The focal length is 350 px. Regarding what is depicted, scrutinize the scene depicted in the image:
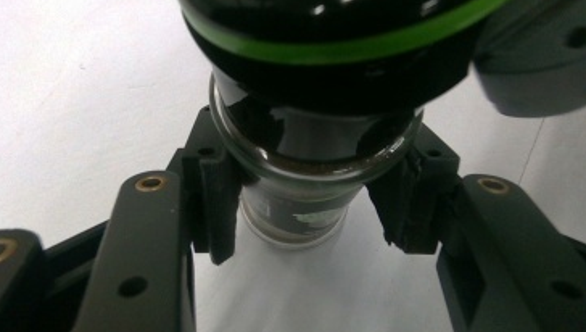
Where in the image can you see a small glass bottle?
(298, 181)

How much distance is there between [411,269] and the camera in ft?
0.434

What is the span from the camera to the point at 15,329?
43mm

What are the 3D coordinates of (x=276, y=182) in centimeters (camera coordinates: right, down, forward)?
(-0.3, 0.3, 6.6)

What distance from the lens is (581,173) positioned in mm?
151

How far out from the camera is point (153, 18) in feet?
0.568

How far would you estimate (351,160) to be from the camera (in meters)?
0.060

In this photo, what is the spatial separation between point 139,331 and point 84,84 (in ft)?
0.505

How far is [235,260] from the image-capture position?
0.427 feet

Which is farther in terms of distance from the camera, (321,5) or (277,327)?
(277,327)

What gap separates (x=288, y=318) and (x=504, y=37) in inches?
4.22

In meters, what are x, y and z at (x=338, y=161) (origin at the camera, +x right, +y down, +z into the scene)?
(0.008, -0.001, 0.061)

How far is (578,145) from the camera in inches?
6.17

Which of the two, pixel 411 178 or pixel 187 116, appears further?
pixel 187 116

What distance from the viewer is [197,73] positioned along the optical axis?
0.531 ft

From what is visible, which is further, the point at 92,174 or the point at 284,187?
the point at 92,174

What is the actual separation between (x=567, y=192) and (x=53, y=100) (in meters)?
0.225

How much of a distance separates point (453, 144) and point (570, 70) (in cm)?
10.7
